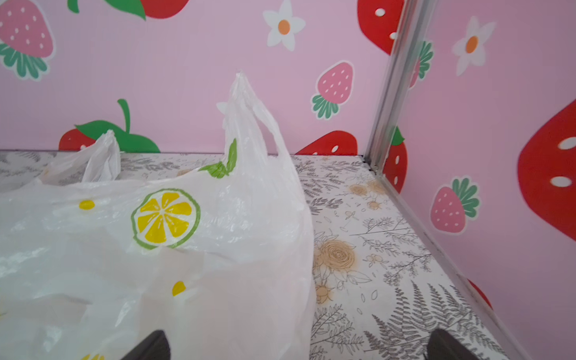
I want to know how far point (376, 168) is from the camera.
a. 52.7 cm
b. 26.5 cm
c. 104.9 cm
a
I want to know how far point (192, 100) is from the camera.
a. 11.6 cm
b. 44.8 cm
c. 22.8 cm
b
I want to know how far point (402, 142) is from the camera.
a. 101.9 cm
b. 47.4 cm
b
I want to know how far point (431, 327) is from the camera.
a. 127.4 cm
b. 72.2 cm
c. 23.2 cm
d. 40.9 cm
c
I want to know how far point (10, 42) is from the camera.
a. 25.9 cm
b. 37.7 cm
b
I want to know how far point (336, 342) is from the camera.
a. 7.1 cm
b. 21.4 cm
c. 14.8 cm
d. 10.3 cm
b
